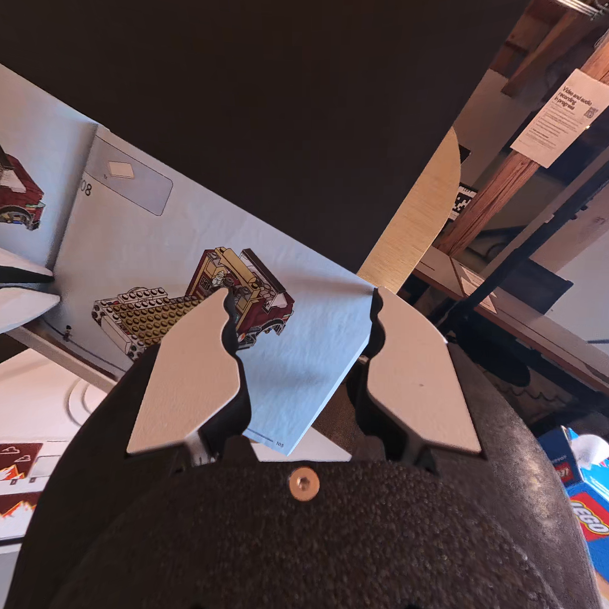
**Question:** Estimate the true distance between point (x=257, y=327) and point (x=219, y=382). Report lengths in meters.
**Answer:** 0.075 meters.

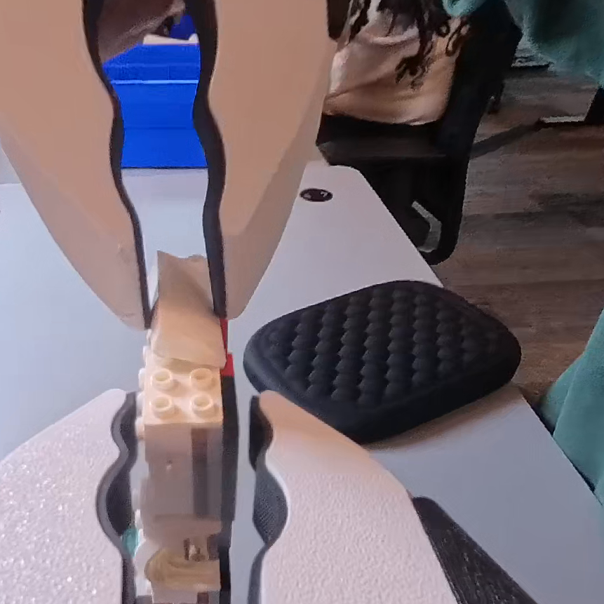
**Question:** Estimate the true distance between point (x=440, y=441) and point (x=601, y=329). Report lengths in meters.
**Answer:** 0.101 meters.

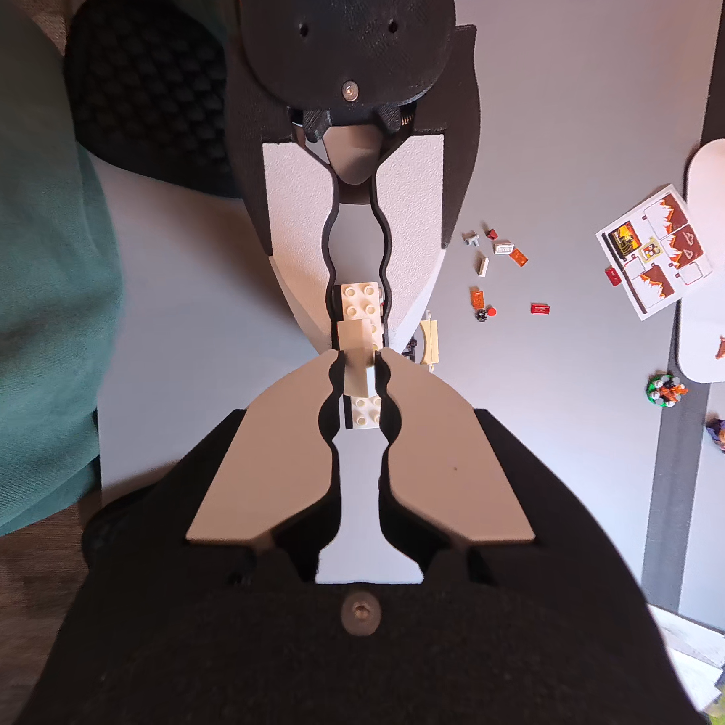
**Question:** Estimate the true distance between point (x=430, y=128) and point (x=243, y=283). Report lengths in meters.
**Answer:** 0.231 meters.

